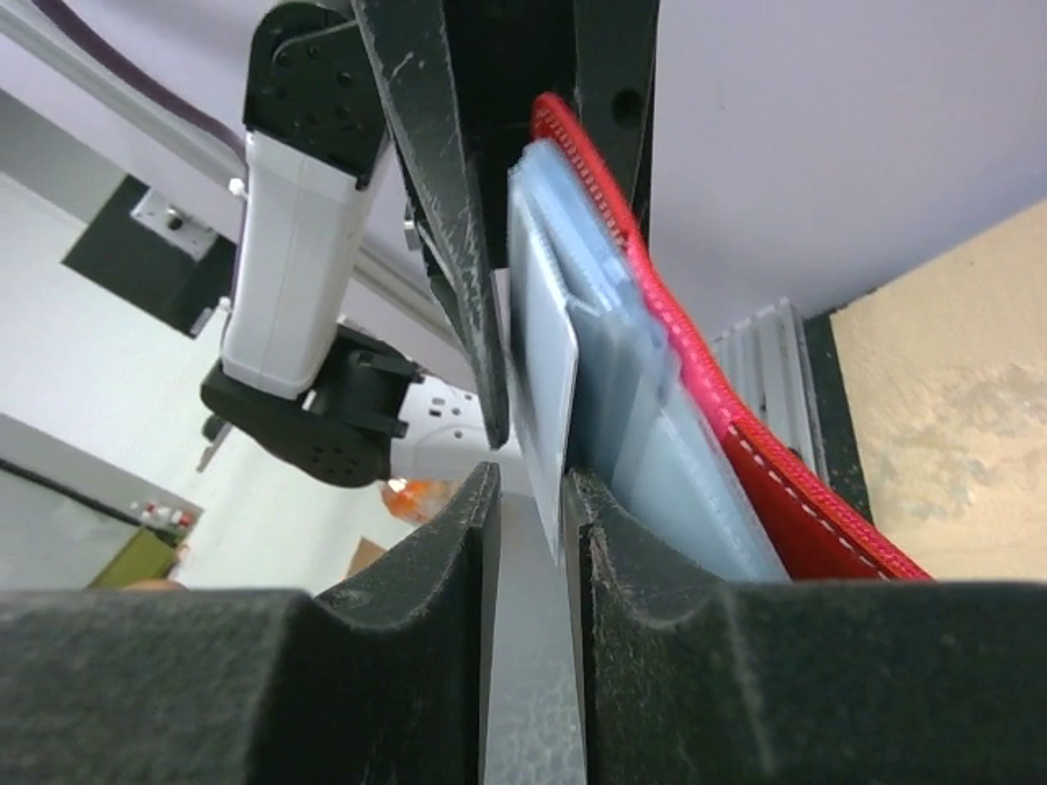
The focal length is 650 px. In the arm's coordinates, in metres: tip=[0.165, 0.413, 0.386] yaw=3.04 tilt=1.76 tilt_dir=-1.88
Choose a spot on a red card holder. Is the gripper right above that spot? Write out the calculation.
Red card holder: at (823, 540)
Spot straight below the gripper: below the picture
Error right in the picture ≈ 0.050 m
Error up in the picture ≈ -0.046 m, after correcting for the viewing angle (in raw pixels, the point is above the landing spot)
Picture right, in the arm's axes = (cos(yaw), sin(yaw)) = (cos(3.04), sin(3.04)) = (-0.995, 0.101)
Picture up, in the arm's axes = (-sin(yaw), cos(yaw)) = (-0.101, -0.995)
Move = error right × picture right + error up × picture up = 0.050 × (-0.995, 0.101) + (-0.046) × (-0.101, -0.995) = (-0.045, 0.051) m
Target = tip + move = (0.165, 0.413) + (-0.045, 0.051) = (0.120, 0.464) m
Distance to move = √((-0.045)² + 0.051²) = 0.068 m
Lined up (within 0.02 m)? 0.068 ≥ 0.02, so no
